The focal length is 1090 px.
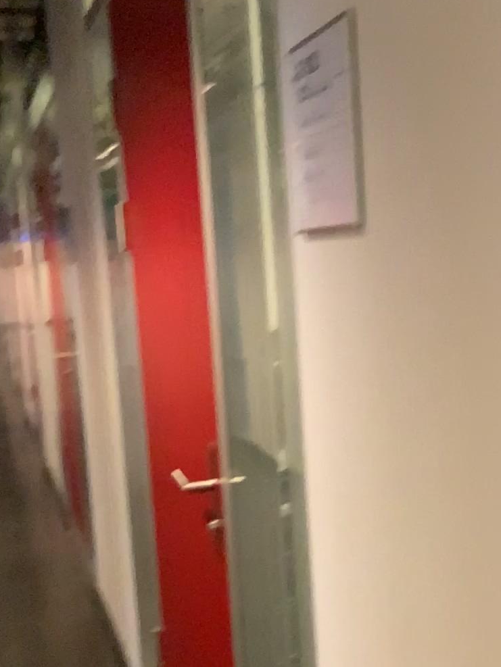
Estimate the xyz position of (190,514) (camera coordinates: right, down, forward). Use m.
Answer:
(-0.12, 0.38, 2.25)

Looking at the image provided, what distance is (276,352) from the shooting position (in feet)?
6.01

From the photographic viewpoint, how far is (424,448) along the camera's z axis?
101 cm

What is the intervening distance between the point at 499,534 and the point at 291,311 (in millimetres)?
880

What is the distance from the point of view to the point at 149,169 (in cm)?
242

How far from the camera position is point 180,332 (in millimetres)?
2217

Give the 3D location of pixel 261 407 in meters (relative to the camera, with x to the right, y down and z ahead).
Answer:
(0.02, 0.13, 1.85)

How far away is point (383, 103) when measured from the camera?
1.05 metres

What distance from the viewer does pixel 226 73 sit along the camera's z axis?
180 cm

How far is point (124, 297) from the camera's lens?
10.3 feet

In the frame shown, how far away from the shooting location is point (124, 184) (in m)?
2.76

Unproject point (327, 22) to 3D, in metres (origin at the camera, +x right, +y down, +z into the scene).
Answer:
(0.08, -0.33, 1.18)

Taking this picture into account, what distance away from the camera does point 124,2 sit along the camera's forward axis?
2.47m

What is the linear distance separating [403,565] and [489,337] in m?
0.33
